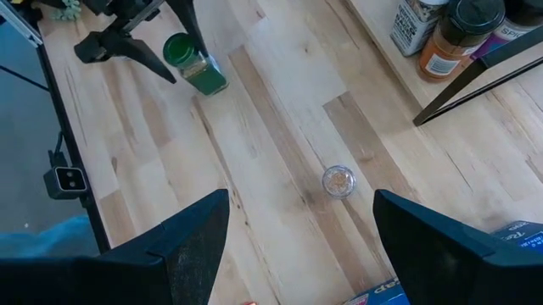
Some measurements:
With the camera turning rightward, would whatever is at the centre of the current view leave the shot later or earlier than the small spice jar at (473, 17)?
earlier
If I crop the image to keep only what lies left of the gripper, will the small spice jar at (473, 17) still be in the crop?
no
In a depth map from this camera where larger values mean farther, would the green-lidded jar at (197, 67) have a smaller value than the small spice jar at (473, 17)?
no
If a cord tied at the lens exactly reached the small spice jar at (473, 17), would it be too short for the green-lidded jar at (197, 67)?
yes
